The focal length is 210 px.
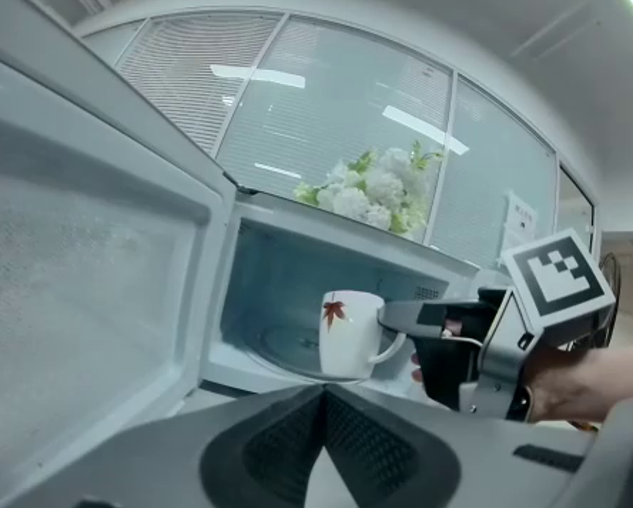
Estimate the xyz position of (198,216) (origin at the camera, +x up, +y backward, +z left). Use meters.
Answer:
(0.033, -0.169, 0.098)

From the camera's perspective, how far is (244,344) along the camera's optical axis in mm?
291

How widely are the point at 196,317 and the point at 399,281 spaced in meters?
0.352

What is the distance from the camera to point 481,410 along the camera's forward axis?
4.01 inches

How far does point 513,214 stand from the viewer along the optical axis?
1054 mm

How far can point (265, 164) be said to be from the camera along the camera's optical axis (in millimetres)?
943

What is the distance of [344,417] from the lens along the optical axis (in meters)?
0.073

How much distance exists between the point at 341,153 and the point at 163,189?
0.977 meters

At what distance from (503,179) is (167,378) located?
1.674m

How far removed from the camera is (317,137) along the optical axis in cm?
96.3

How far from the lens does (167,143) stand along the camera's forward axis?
0.107 meters

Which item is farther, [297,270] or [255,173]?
[255,173]

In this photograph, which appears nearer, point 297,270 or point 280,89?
point 297,270

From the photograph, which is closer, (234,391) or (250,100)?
(234,391)

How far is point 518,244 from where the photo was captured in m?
1.055

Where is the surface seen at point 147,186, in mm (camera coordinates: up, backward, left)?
(41, -105, 97)

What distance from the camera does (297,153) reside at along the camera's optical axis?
954 mm

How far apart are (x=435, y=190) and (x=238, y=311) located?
1062mm

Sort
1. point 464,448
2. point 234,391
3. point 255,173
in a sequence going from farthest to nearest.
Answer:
point 255,173, point 234,391, point 464,448

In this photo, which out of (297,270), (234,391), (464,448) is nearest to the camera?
(464,448)

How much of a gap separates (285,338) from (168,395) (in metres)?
0.227

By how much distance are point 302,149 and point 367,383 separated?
0.967 meters

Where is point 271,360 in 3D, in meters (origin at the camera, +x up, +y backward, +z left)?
(-0.143, -0.266, 0.062)
